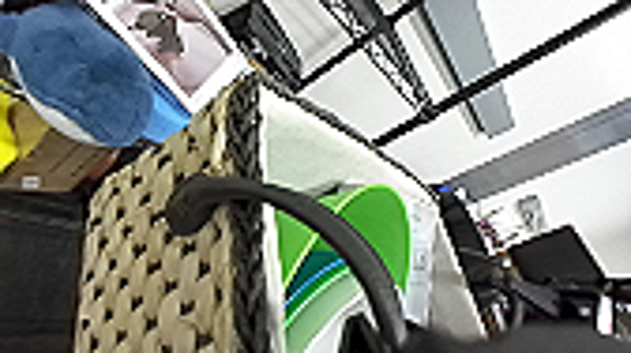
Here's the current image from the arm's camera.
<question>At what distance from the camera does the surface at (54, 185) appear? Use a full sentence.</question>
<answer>The camera sees the surface at (54, 185) at a depth of 77.8 centimetres.</answer>
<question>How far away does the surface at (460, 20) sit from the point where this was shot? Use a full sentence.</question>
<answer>The surface at (460, 20) lies at roughly 95.1 centimetres from the camera.</answer>
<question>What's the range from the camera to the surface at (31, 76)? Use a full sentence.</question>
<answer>The distance from the camera to the surface at (31, 76) is 43.9 centimetres.</answer>
